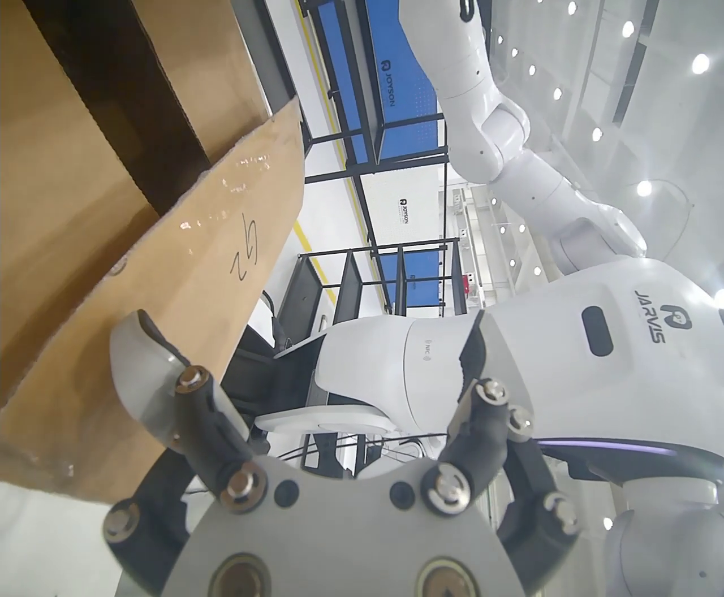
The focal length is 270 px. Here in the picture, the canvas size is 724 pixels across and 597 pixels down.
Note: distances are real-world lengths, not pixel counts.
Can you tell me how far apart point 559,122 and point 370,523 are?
583.3 centimetres

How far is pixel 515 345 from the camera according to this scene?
0.378m

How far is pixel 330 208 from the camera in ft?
8.760

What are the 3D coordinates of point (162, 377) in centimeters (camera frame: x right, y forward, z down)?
(-5.2, 7.4, 2.1)

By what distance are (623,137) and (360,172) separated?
4616 mm

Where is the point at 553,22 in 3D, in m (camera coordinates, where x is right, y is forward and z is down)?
(2.883, 3.301, -3.897)

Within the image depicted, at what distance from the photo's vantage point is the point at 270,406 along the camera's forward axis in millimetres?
775

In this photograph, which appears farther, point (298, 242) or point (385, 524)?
point (298, 242)

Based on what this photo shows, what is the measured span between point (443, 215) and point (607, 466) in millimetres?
3453

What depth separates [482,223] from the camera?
4341mm

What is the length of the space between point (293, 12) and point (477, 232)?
3.641 metres

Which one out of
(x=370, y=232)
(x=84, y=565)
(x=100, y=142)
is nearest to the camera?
(x=100, y=142)

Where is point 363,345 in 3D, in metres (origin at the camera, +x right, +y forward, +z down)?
(0.034, 0.524, 0.082)

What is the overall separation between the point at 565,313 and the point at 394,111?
2.980m

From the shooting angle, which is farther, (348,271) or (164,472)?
(348,271)

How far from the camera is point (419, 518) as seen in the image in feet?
0.168

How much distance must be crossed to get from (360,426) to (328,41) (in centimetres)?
309.2

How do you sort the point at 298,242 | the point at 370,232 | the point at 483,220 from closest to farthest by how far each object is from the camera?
the point at 298,242 → the point at 370,232 → the point at 483,220

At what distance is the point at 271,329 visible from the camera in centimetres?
100.6

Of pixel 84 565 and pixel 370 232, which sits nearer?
pixel 84 565

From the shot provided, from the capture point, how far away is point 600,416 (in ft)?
0.947

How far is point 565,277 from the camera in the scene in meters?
0.403

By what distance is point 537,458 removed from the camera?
0.242ft
